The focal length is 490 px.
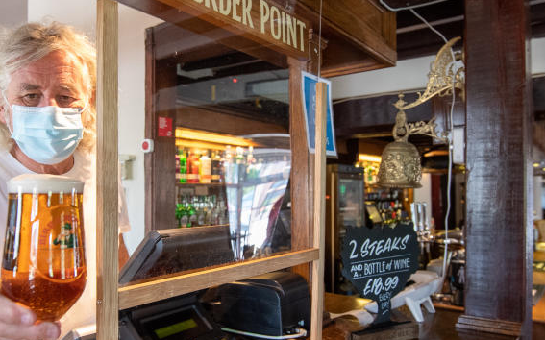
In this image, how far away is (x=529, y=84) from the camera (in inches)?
88.6

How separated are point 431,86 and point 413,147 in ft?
1.41

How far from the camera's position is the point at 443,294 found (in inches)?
110

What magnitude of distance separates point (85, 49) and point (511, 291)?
6.24 feet

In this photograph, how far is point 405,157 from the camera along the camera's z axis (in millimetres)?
2940

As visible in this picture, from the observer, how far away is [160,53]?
62.1 inches

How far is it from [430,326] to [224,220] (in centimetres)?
115

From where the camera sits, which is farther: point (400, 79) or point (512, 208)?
point (400, 79)

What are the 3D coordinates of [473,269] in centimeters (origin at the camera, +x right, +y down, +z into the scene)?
(86, 43, 221)

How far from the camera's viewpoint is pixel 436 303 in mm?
2688

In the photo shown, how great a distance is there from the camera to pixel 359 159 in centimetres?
904

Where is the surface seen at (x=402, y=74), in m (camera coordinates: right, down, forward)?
(1.34, -1.00, 5.41)

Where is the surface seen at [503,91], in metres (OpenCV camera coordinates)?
(0.97, -0.33, 2.23)

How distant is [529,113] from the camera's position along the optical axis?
7.63 ft

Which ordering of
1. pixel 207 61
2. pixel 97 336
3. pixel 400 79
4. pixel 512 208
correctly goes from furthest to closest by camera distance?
pixel 400 79
pixel 512 208
pixel 207 61
pixel 97 336

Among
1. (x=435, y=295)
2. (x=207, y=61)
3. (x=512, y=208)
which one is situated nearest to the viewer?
(x=207, y=61)

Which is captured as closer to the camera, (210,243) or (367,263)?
(210,243)

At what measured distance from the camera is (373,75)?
5.59m

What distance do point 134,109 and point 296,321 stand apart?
1.43 metres

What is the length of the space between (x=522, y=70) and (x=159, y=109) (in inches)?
60.4

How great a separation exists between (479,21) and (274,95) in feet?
3.64

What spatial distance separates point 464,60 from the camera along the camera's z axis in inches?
93.0

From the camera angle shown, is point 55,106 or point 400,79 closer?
point 55,106
